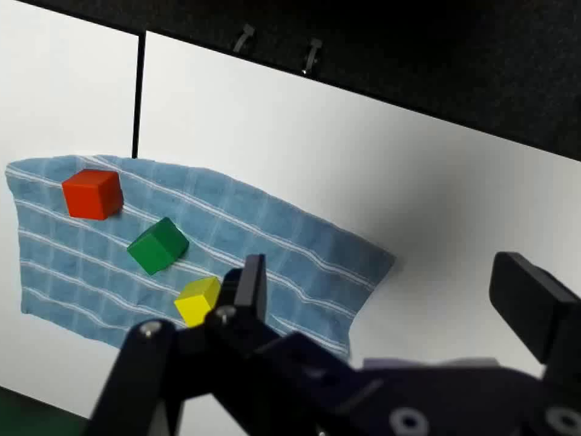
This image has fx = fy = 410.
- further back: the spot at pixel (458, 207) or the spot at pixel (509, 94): spot at pixel (509, 94)
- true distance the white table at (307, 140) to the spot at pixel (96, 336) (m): 0.514
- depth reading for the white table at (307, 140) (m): 0.496
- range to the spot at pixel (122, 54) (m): 0.497
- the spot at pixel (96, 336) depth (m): 0.719
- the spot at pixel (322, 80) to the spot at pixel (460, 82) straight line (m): 0.814
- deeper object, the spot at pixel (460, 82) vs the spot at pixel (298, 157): spot at pixel (460, 82)
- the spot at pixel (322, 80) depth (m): 0.469
